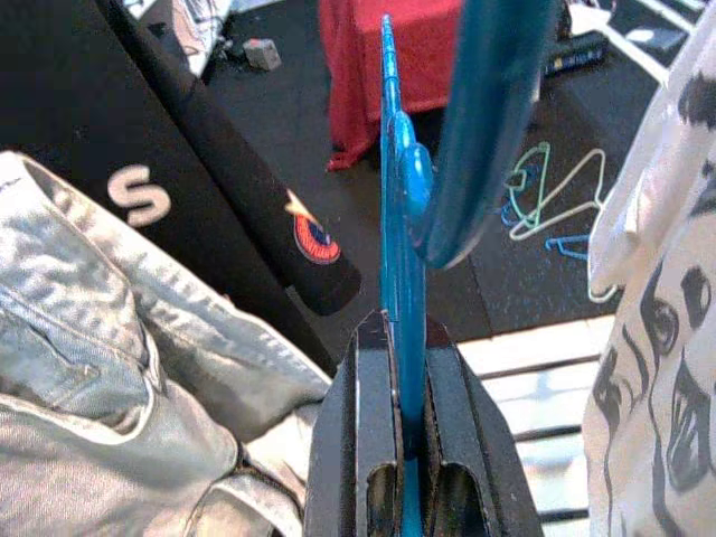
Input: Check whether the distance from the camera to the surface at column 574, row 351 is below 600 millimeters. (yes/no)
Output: no
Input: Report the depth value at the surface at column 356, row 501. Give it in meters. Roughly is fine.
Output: 0.06 meters
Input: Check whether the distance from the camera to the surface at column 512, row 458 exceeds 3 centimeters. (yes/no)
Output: yes
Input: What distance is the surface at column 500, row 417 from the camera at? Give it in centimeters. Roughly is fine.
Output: 8 centimeters
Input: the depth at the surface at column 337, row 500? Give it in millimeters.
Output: 63 millimeters
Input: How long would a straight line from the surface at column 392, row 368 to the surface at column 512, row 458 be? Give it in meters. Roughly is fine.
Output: 0.02 meters
